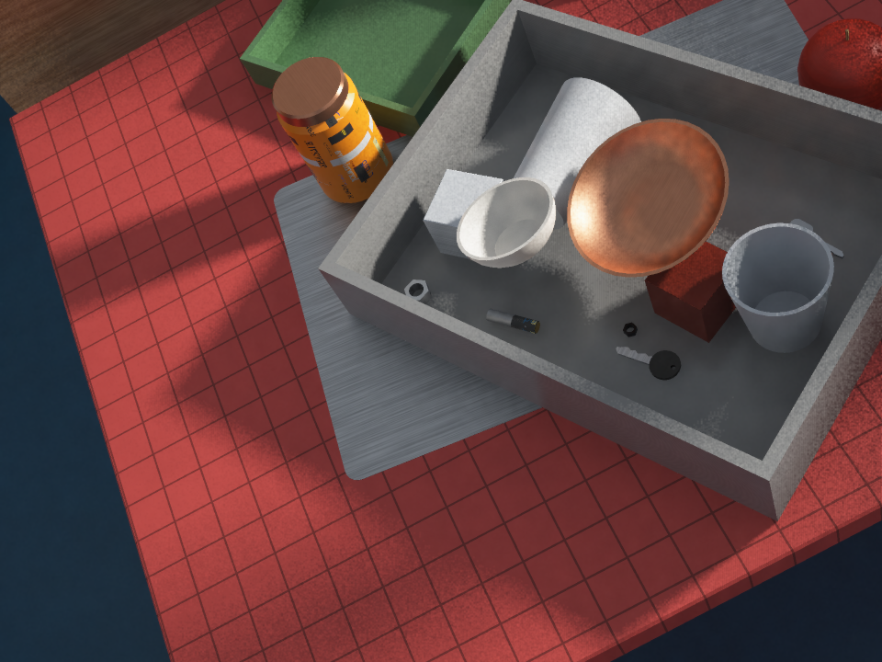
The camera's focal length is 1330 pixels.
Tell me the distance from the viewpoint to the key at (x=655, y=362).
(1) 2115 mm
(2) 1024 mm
(2)

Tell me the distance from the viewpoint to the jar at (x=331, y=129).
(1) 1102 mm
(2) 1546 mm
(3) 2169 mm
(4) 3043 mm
(1)

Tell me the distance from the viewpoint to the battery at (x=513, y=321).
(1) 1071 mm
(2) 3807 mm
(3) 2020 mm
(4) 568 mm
(1)

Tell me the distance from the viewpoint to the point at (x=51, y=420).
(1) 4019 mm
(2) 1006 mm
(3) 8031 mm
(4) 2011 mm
(4)

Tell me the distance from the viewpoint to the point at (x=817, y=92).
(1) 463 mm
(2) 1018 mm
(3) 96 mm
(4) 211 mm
(2)

